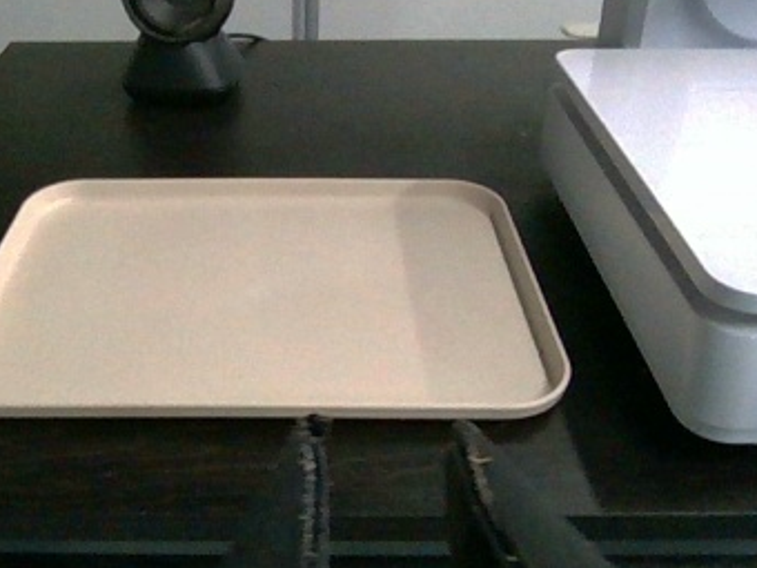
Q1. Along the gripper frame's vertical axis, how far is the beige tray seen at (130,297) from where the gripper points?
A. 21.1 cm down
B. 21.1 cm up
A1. A

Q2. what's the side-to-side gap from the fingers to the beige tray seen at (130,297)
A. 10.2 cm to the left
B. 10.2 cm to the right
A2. A

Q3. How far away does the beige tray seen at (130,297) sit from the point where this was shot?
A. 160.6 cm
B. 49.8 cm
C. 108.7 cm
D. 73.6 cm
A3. B

